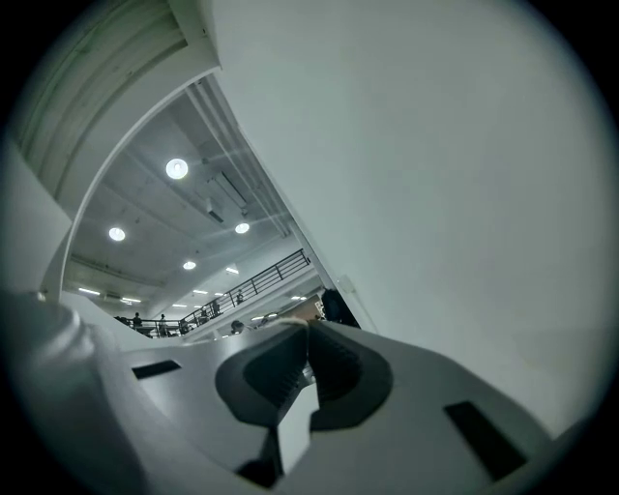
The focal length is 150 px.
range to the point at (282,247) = 738 centimeters
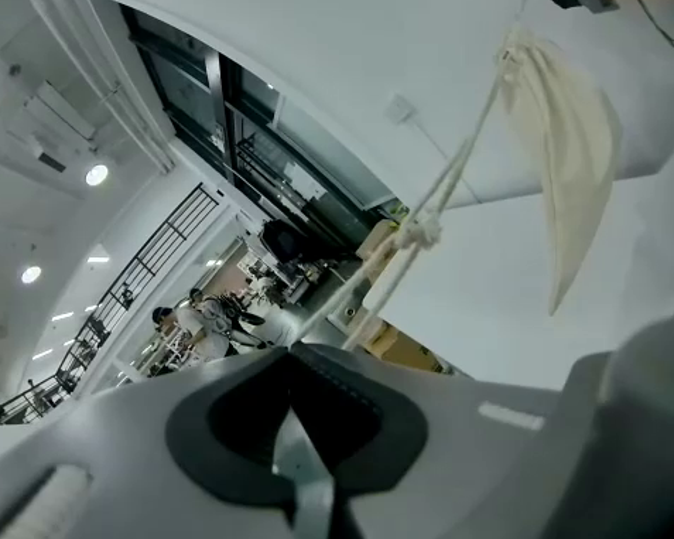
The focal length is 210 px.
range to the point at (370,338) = 117 centimeters
